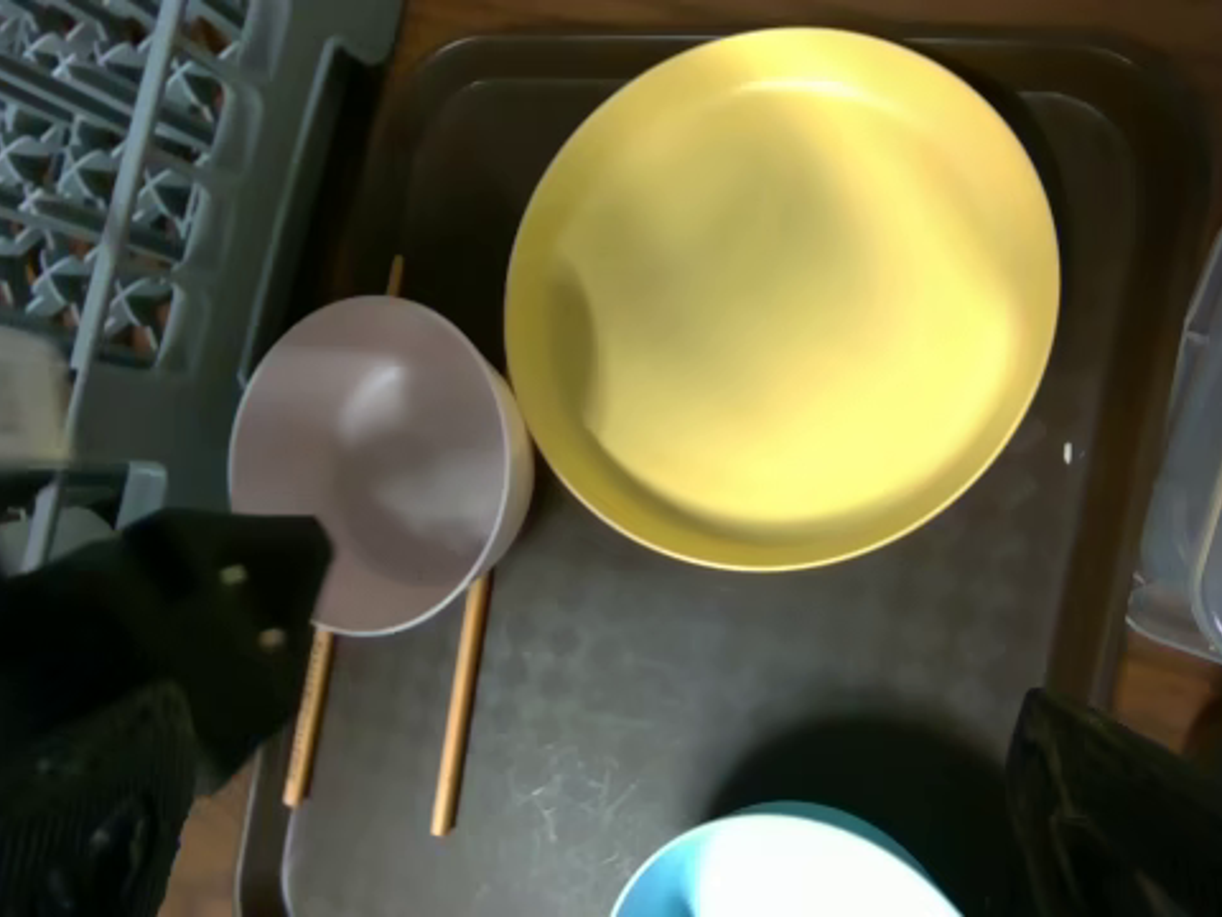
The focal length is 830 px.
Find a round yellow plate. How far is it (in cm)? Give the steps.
Position in the image: (782, 276)
Edge pixels: (507, 299), (1057, 299)
Size in pixels = 1057 - 507 = 550 px
Physical size ≈ 18.9 cm
Distance = focal length × physical size / size in pixels = 830 × 18.9 / 550 = 28.5 cm
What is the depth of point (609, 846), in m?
0.307
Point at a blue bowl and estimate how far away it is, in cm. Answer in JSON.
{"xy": [787, 857], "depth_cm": 27.3}
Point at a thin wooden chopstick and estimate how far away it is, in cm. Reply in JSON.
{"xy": [472, 638], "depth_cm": 33.1}
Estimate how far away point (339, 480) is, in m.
0.343
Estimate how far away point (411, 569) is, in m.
0.333
